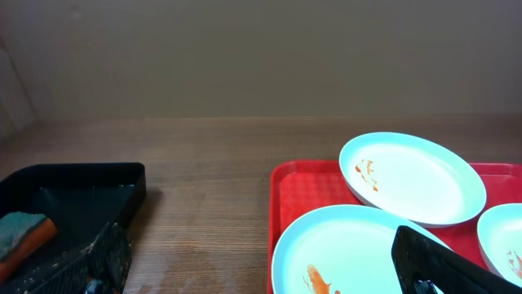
Distance from the fingertips to the tray @ (295, 189): 29.1 cm.
